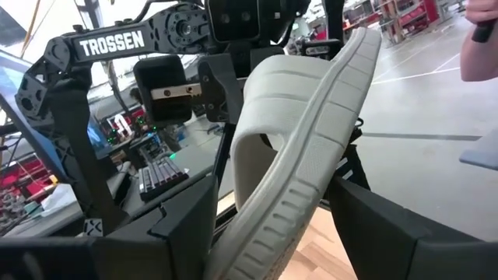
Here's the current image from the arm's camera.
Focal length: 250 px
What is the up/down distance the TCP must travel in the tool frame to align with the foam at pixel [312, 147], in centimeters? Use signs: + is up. +2.4
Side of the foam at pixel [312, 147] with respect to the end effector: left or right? right
